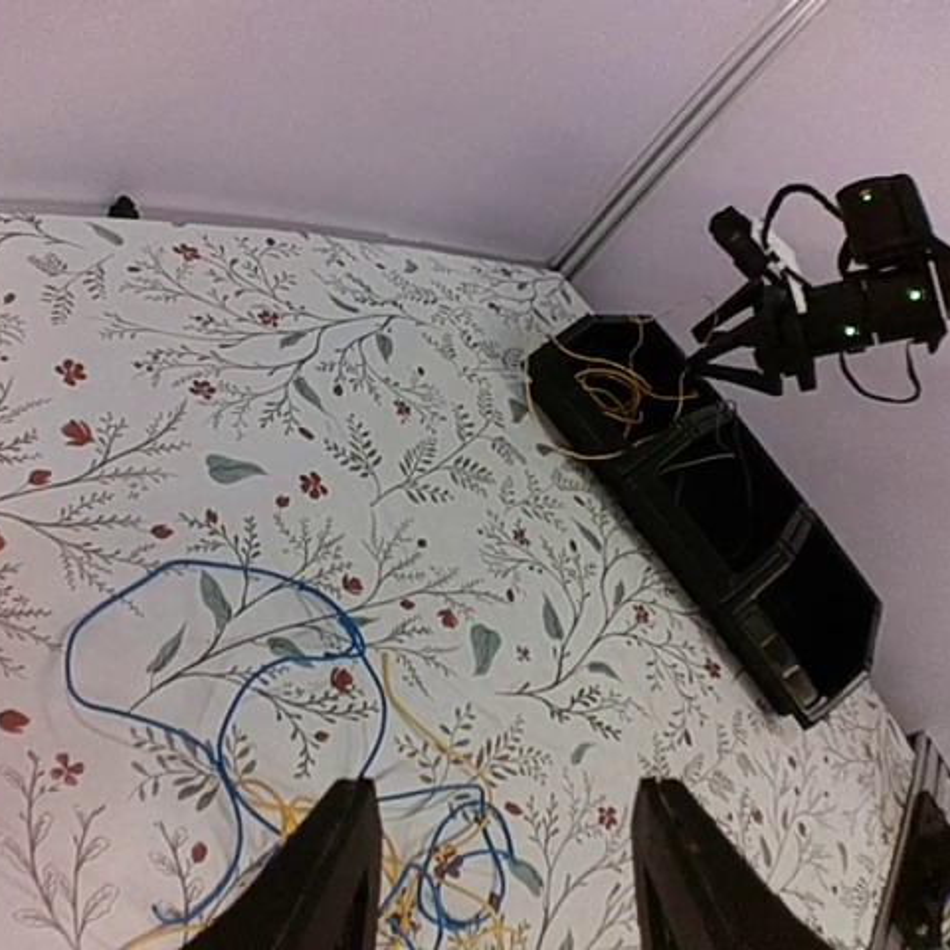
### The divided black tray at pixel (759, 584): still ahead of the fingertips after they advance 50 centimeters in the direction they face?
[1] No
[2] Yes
[1]

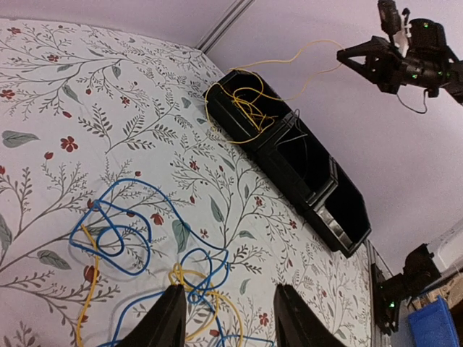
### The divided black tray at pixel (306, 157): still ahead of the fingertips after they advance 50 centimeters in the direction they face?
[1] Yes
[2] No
[2]

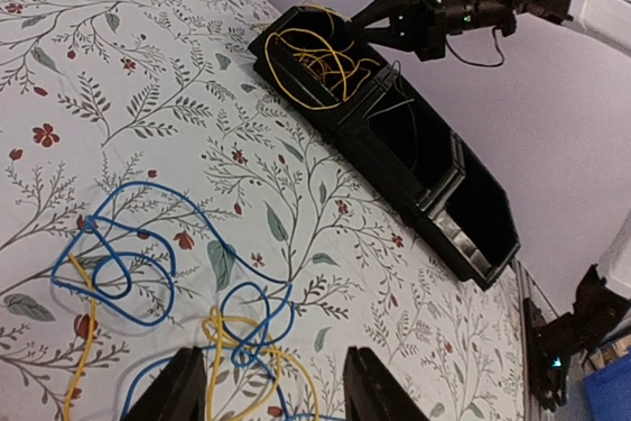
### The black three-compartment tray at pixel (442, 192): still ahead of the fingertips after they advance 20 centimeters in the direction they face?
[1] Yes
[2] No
[1]

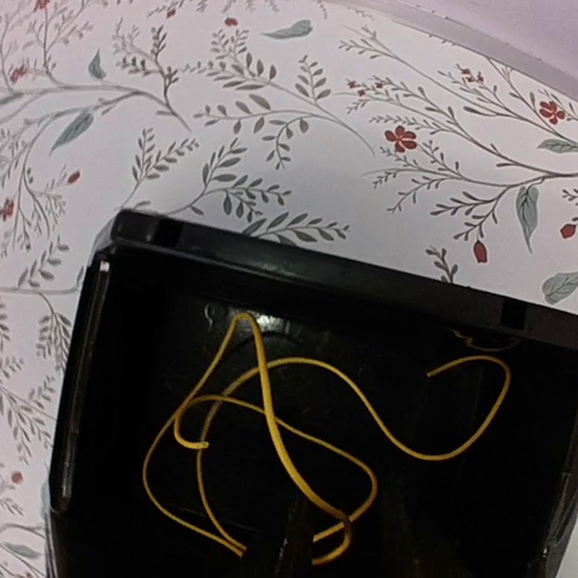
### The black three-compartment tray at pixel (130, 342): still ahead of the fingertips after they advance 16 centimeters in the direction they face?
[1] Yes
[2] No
[2]

